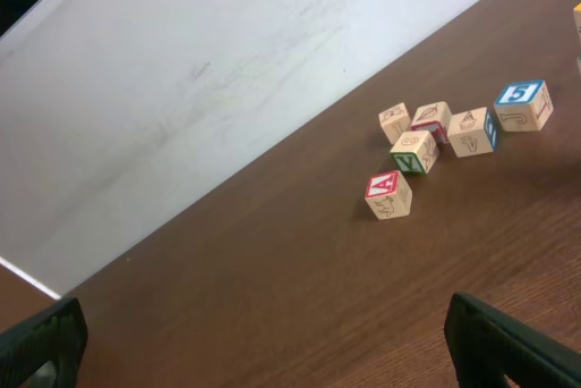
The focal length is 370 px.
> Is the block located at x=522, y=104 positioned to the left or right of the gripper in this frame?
Right
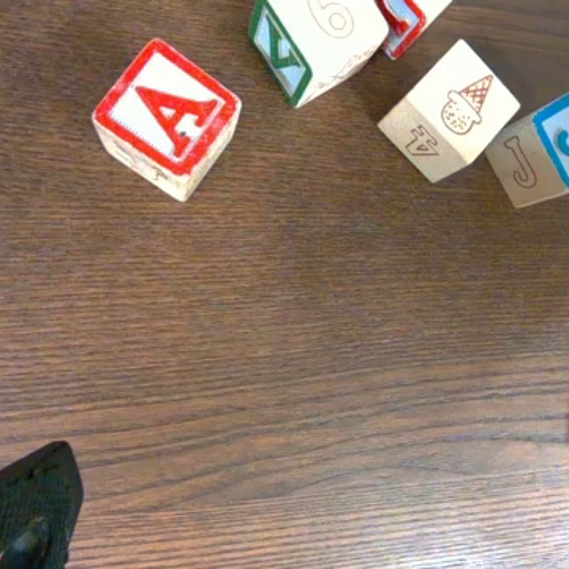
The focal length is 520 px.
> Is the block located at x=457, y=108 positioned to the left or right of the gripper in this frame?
Right
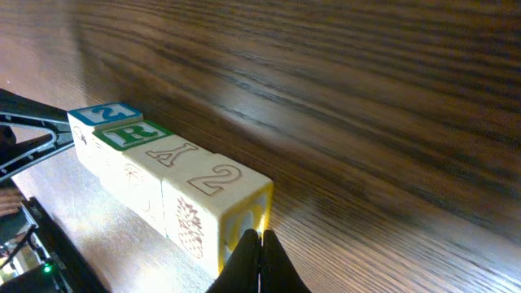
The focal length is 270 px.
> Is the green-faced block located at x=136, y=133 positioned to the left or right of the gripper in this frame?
Left
